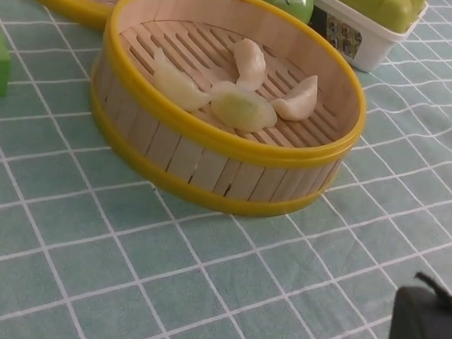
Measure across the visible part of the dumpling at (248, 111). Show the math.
Real size ≈ 5.7 cm
Endpoints: (211, 96), (275, 123)
Size in pixels = √((275 − 211)² + (123 − 96)²) = 69 px
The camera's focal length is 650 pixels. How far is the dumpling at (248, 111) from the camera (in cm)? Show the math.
Distance = focal length × real size ÷ size in pixels = 650 × 5.7 ÷ 69 = 53.7 cm
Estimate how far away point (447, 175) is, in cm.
65.8
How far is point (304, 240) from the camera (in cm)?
50.6
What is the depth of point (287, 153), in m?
0.458
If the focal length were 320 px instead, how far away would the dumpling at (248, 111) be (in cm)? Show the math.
Distance = focal length × real size ÷ size in pixels = 320 × 5.7 ÷ 69 = 26.4 cm
